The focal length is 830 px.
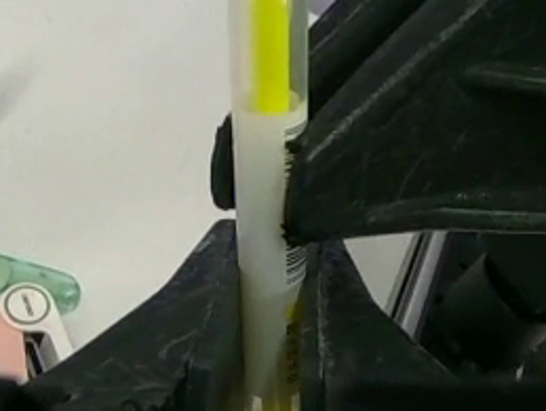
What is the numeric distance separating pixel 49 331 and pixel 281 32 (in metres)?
0.327

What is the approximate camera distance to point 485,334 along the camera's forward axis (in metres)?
0.495

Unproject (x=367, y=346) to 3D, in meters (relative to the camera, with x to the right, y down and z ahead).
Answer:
(0.011, 0.015, 0.092)

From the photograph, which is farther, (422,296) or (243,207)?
(422,296)

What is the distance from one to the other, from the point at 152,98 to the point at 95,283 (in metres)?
0.160

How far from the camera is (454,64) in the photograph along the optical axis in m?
0.116

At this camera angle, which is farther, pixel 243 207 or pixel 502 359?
pixel 502 359

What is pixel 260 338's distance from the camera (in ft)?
0.349

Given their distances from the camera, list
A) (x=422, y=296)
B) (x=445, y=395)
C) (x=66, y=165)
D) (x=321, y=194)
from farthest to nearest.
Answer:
(x=422, y=296), (x=66, y=165), (x=321, y=194), (x=445, y=395)

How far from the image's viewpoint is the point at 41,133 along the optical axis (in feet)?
1.660

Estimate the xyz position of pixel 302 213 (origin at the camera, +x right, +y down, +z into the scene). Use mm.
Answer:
(4, 1, 110)

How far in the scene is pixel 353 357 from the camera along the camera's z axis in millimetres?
88

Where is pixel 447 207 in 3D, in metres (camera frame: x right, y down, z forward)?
(0.027, 0.000, 0.126)

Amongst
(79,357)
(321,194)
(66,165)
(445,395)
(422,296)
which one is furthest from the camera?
(422,296)

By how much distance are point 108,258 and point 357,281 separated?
368 millimetres

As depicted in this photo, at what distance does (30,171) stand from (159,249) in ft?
0.285

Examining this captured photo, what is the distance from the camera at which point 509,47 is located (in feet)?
0.399

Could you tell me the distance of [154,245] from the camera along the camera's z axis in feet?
1.603

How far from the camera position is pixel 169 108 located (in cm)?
56.6

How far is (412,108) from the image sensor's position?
0.114m

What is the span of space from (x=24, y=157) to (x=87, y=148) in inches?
1.57
